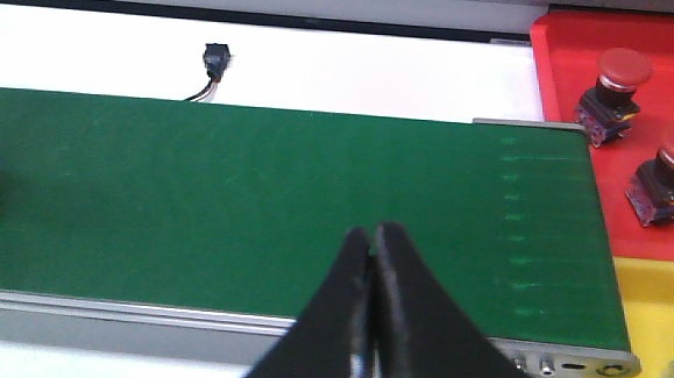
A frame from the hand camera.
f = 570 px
Reading the camera's view from left to right, is the gripper reached after the red-domed button located at <624, 66>? no
Is the red-domed button located at <624, 66> lost if only the left half of the frame is kept? yes
